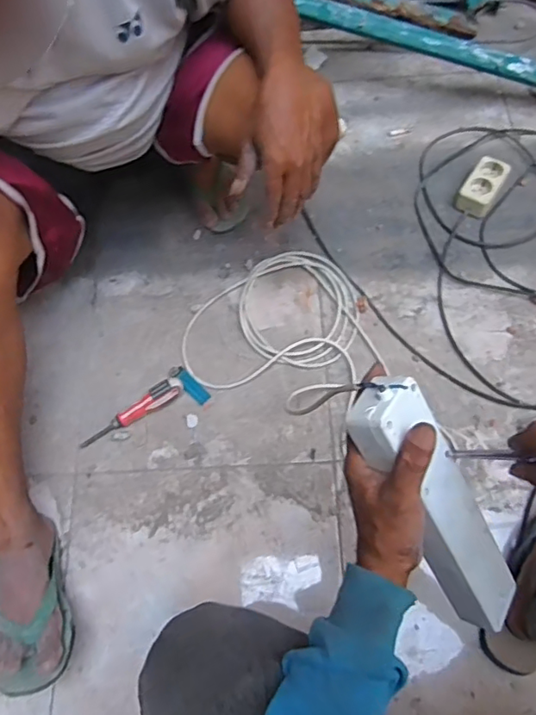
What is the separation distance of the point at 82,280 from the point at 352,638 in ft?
2.580

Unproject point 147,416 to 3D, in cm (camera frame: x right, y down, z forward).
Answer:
(-19.0, 9.3, 87.1)

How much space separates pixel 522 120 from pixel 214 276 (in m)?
0.679

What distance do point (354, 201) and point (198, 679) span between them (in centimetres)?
82.9

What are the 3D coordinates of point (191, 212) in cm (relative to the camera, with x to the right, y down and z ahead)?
(-13.9, -26.4, 100.5)

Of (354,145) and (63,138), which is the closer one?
(63,138)

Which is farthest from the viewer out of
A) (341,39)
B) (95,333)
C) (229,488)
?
(341,39)

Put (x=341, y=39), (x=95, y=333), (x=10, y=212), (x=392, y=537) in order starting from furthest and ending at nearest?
(x=341, y=39)
(x=95, y=333)
(x=10, y=212)
(x=392, y=537)

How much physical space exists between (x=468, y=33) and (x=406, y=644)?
1.168m

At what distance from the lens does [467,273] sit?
94.6 centimetres

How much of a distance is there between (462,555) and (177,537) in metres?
0.467

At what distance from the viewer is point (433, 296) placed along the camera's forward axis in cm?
93.6

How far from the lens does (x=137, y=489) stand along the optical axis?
0.837 meters

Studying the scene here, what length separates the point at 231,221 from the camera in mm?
1016

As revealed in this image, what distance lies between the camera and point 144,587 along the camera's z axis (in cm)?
78.4

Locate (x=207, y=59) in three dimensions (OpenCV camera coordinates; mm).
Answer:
(-83, -409, 756)

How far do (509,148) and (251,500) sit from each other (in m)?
0.811

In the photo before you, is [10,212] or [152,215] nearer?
[10,212]

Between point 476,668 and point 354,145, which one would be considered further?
point 354,145

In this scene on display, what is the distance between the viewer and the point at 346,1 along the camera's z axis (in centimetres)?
102.6

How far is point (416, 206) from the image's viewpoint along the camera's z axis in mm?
1006

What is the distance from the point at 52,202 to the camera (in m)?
0.780

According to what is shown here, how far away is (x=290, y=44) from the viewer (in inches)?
25.78
